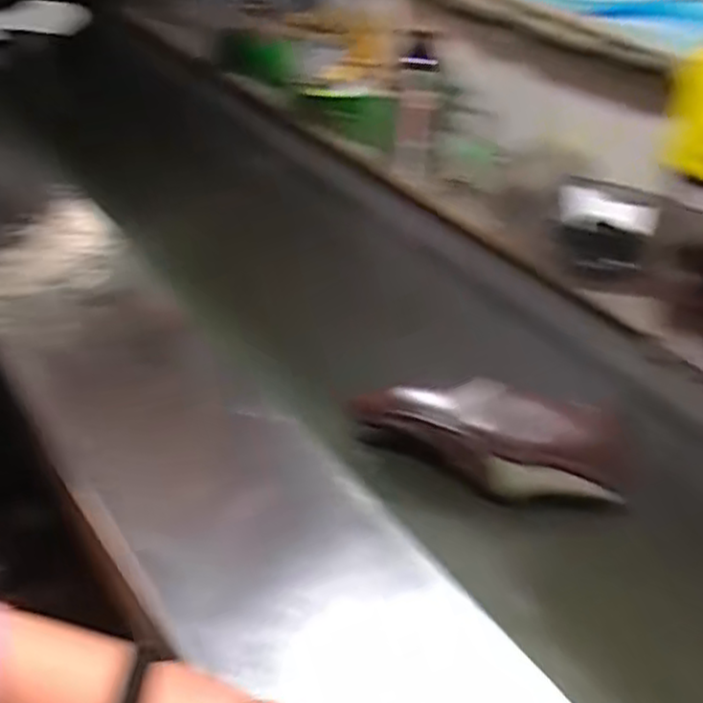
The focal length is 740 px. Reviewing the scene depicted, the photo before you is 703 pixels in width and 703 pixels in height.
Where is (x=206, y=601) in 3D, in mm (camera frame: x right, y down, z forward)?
(-130, 224, 659)

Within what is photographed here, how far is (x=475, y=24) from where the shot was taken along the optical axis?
1.373 m

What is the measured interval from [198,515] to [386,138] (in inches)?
38.08

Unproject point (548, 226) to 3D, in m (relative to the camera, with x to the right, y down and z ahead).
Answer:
(0.310, -0.197, 1.165)

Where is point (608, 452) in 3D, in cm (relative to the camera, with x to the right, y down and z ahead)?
(27.9, 11.0, 80.3)

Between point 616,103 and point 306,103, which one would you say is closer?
point 616,103

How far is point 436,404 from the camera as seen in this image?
803mm

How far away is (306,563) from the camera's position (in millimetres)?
689

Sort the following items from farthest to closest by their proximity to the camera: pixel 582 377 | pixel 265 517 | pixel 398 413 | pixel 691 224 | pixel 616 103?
pixel 616 103 → pixel 691 224 → pixel 582 377 → pixel 398 413 → pixel 265 517

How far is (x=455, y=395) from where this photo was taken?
0.806m

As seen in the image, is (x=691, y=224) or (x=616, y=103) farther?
(x=616, y=103)

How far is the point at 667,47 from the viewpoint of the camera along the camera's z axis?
1.091 metres

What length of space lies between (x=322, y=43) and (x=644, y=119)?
663 mm

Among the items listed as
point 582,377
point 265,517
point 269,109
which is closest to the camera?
point 265,517

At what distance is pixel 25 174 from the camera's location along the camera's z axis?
137.0 centimetres

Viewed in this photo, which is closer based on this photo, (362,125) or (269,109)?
(362,125)

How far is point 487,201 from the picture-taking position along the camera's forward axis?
124.2 centimetres

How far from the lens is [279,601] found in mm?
658

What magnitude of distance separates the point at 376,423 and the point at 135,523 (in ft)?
0.890

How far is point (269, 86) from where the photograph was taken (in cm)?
162.9

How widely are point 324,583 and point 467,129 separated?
102.1 cm

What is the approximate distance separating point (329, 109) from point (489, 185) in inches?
16.30

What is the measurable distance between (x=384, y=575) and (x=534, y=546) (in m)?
0.217
